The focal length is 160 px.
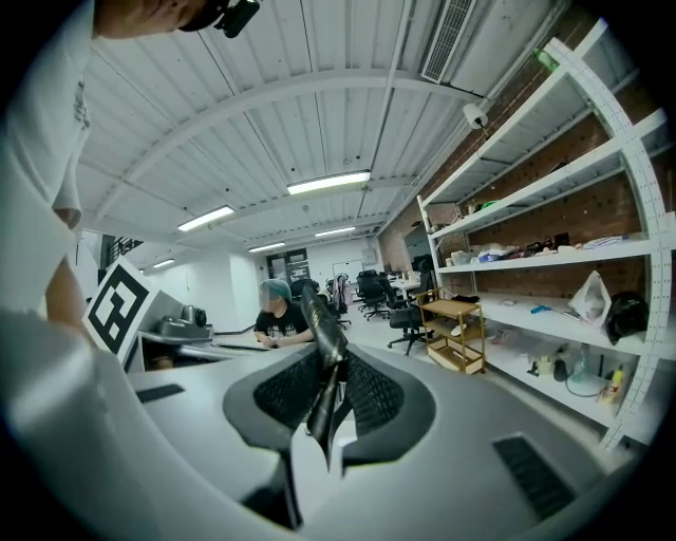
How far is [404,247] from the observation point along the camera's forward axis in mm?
4049

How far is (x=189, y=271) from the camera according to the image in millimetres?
4089

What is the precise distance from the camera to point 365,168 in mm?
2464

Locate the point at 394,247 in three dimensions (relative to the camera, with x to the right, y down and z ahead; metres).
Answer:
(1.849, -0.607, 4.744)

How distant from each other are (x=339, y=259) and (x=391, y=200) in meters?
2.31

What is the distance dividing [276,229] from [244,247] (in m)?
1.38

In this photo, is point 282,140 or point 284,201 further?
point 284,201

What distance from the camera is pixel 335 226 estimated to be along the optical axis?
482.1 centimetres

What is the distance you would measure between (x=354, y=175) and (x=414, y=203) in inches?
69.28

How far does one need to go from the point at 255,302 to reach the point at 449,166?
238.27 inches

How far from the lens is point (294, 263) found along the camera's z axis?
196.36 inches

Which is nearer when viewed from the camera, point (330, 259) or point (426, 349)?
point (426, 349)

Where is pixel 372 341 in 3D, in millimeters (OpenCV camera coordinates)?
(620, 1230, 2456)

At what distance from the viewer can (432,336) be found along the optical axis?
2.04 metres

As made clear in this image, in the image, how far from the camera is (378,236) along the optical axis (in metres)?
5.12

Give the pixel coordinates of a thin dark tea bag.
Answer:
[320,316]

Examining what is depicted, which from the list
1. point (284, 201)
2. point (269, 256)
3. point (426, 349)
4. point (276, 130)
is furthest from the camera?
point (269, 256)

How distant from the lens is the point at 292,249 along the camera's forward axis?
500.8 cm
